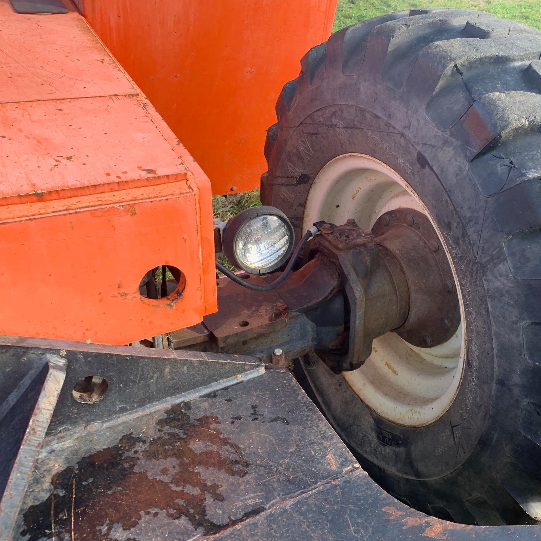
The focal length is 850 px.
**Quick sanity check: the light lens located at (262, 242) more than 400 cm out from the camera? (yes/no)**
No

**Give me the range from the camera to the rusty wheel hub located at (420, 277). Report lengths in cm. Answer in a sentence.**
The camera sees the rusty wheel hub located at (420, 277) at a depth of 193.9 cm.

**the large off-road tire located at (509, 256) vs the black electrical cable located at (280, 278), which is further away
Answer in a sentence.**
Out of the large off-road tire located at (509, 256) and the black electrical cable located at (280, 278), the one further from the camera is the black electrical cable.

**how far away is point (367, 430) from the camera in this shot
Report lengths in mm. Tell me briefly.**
Along the camera's viewing axis, point (367, 430) is 2195 mm out.

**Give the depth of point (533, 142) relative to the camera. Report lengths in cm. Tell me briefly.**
Measured from the camera, point (533, 142) is 166.0 cm away.

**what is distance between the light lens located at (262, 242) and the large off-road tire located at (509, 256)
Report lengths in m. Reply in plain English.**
Straight-line distance, the light lens located at (262, 242) to the large off-road tire located at (509, 256): 0.559 m.

